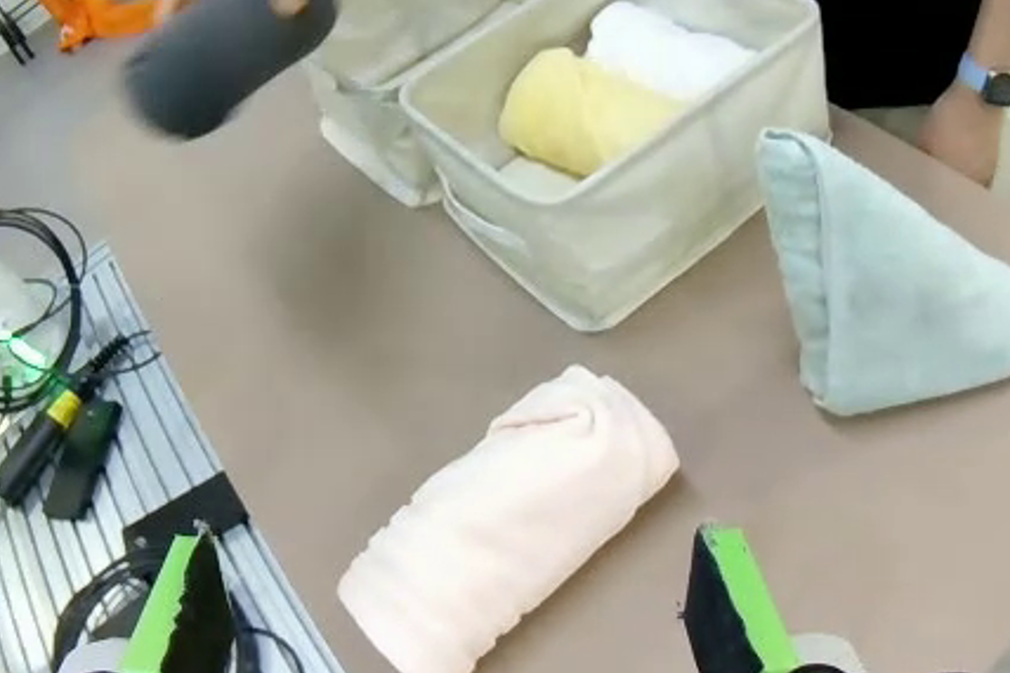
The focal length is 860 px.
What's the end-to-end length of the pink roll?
It's about 21.6 cm long.
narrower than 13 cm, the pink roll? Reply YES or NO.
YES
